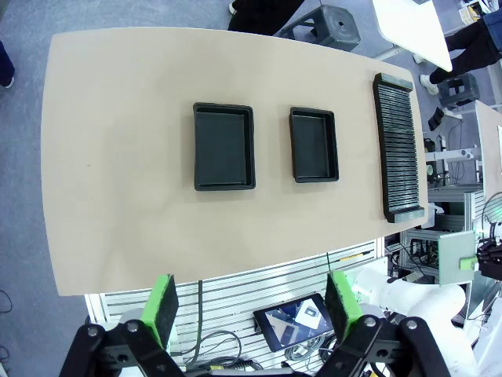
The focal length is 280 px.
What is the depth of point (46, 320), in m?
1.146
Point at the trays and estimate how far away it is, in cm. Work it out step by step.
Position in the image: (225, 146)
Edges: (223, 105), (225, 190)
Span in pixels = √((225 − 223)² + (190 − 105)²) = 85 px
Real span ≈ 19.0 cm
Depth = focal length × real span ÷ span in pixels = 280 × 19.0 ÷ 85 = 62.6 cm
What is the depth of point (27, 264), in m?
1.121
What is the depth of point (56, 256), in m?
0.490
